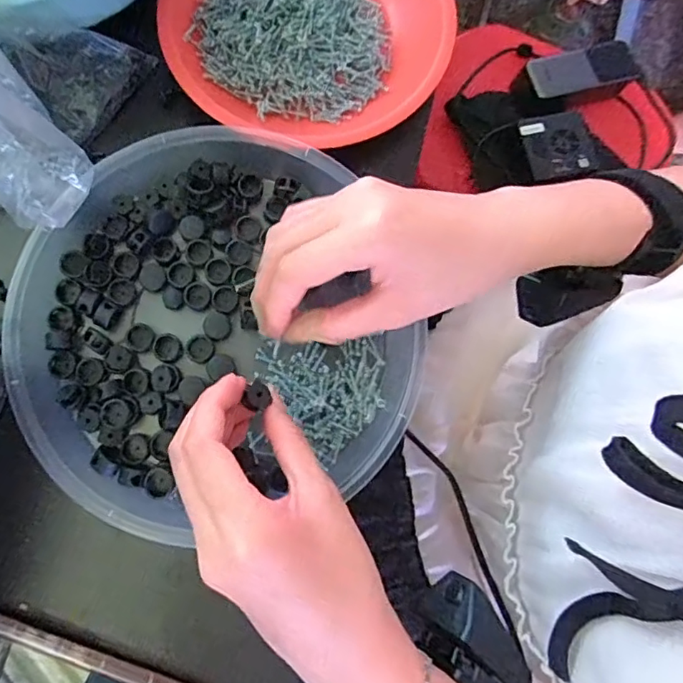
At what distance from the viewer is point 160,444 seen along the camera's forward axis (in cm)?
31.2

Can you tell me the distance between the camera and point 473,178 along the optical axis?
678 mm

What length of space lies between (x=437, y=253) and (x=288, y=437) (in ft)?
0.365

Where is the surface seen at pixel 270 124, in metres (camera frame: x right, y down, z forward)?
(-0.047, -0.140, 0.327)

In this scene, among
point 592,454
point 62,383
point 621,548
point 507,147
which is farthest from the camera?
point 507,147

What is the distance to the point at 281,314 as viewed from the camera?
0.254m

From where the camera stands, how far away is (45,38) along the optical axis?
290 mm

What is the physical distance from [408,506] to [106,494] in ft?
0.811

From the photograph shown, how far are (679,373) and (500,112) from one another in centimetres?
52.7

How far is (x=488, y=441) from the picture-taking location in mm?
407

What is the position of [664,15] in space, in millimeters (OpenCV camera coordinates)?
(778, -807, 1370)

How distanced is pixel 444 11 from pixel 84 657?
17.54 inches

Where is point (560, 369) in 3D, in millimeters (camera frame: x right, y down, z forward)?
(118, 13, 325)

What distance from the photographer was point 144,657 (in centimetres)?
30.4

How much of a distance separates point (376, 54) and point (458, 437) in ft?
1.030

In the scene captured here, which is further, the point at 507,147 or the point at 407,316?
the point at 507,147

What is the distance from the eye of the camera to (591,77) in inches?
26.16

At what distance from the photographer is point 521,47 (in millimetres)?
717

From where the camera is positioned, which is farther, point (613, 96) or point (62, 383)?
point (613, 96)

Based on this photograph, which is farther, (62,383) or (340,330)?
(62,383)

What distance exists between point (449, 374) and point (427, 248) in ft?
0.867

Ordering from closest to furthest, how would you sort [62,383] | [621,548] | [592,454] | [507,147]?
[621,548]
[592,454]
[62,383]
[507,147]

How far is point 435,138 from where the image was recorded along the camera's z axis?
2.245ft
